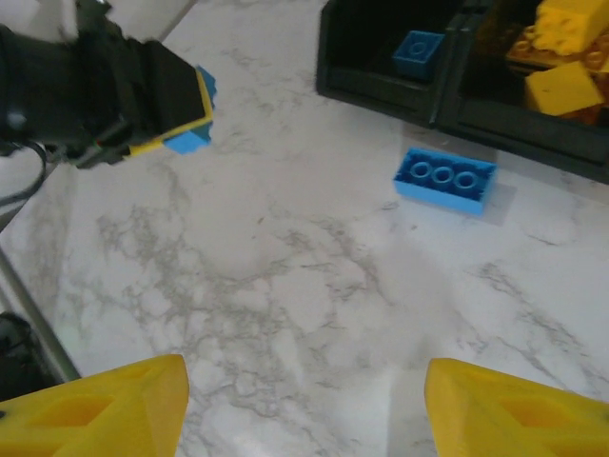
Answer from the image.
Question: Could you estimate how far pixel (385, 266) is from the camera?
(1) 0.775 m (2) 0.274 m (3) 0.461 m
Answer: 2

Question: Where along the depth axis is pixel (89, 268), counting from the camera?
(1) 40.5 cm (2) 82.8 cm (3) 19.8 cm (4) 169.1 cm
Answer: 1

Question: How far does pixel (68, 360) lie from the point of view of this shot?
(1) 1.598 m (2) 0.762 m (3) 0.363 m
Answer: 3

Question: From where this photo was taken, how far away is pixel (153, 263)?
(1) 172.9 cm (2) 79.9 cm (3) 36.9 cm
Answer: 3

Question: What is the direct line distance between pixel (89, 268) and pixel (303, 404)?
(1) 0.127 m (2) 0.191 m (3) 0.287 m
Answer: 3

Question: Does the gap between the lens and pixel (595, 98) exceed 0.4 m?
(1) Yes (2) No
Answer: 2

